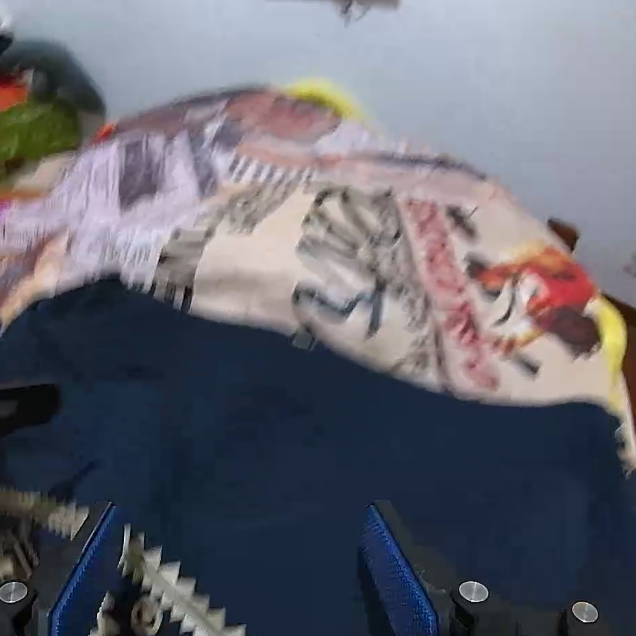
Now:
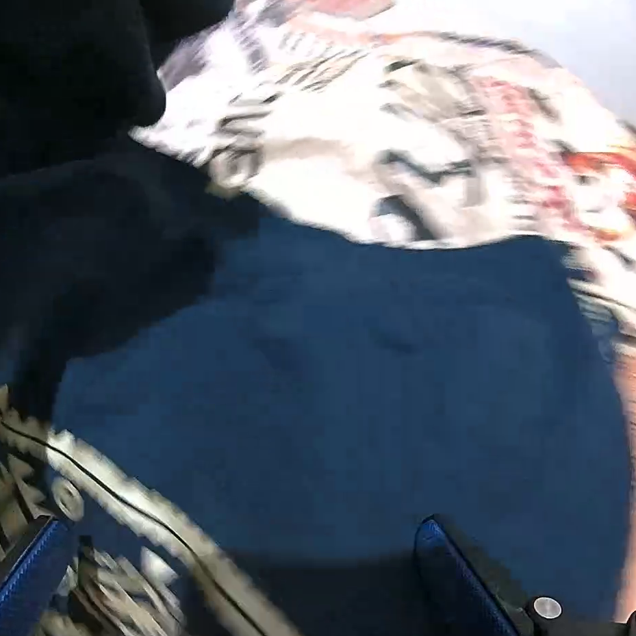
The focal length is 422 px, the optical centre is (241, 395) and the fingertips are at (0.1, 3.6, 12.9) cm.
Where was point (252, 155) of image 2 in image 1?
[185, 290]
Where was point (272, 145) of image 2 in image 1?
[202, 280]
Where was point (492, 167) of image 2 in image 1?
[400, 291]
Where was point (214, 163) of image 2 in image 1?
[155, 294]
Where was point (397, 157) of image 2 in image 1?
[310, 292]
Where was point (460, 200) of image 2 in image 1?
[362, 329]
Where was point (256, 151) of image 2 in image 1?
[188, 287]
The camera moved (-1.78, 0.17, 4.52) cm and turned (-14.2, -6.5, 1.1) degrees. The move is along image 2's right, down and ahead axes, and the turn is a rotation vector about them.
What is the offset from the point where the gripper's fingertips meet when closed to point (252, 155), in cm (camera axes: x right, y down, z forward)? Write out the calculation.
In image 1: (185, 290)
Lens distortion: too large to triangulate
Depth ≈ 26.3 cm
Right of the camera ≈ 0.8 cm
Down from the camera ≈ -16.9 cm
Offset = (right, down, depth) - fingertips = (0.8, -16.9, 26.3) - (0.1, 3.6, 12.9) = (0.7, -20.5, 13.4) cm
Is that point where the fingertips would close? no
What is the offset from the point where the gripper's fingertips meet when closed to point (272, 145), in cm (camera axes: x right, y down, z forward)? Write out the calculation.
In image 1: (202, 280)
Lens distortion: too large to triangulate
Depth ≈ 25.6 cm
Right of the camera ≈ 2.1 cm
Down from the camera ≈ -17.4 cm
Offset = (right, down, depth) - fingertips = (2.1, -17.4, 25.6) - (0.1, 3.6, 12.9) = (2.0, -21.0, 12.7) cm
Is that point where the fingertips would close? no
